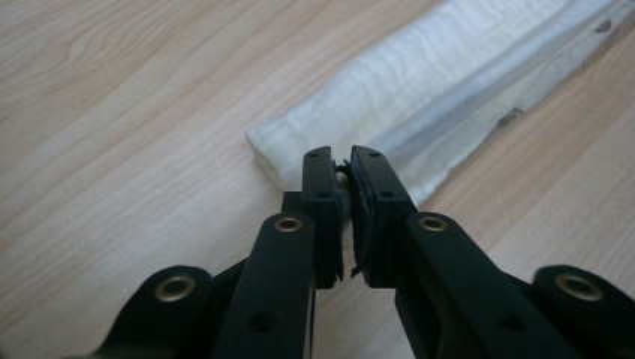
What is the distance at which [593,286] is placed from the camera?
5.8 centimetres

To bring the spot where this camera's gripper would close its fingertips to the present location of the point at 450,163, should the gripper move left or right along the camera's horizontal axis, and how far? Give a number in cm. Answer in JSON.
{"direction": "right", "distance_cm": 4.7}

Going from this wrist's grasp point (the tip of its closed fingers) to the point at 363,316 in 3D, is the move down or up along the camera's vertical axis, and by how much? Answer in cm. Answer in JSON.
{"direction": "down", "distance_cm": 4.8}

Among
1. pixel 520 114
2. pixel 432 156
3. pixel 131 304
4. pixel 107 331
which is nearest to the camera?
pixel 131 304

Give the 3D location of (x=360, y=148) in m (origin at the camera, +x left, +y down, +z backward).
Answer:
(-0.014, -0.010, -0.109)

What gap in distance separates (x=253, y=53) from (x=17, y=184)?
0.117 meters

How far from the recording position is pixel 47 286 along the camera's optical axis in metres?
0.117

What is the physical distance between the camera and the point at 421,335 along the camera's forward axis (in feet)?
0.221

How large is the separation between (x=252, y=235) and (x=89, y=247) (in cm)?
6.2

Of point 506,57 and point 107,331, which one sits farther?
point 506,57

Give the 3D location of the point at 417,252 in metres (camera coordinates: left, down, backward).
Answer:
(-0.021, 0.015, -0.068)

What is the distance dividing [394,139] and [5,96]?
0.176 m

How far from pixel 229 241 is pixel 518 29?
18.3 centimetres

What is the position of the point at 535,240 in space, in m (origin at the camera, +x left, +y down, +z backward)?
(-0.089, 0.025, -0.132)

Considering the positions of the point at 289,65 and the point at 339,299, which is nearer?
the point at 339,299

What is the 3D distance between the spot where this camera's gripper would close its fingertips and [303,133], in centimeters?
3.4

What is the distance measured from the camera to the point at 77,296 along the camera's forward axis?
0.382 feet

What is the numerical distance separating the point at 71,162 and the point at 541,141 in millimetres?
210

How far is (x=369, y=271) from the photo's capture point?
0.279ft

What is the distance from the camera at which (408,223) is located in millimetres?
75

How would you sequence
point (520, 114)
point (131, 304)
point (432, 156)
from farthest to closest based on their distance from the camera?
1. point (520, 114)
2. point (432, 156)
3. point (131, 304)

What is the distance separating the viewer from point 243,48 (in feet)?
0.542

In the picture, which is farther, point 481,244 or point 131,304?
point 481,244

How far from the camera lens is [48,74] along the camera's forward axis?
154 mm

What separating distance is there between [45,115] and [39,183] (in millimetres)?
34

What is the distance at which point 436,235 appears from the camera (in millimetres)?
70

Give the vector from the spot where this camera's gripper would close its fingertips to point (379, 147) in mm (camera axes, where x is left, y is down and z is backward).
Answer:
(-15, -15, -19)
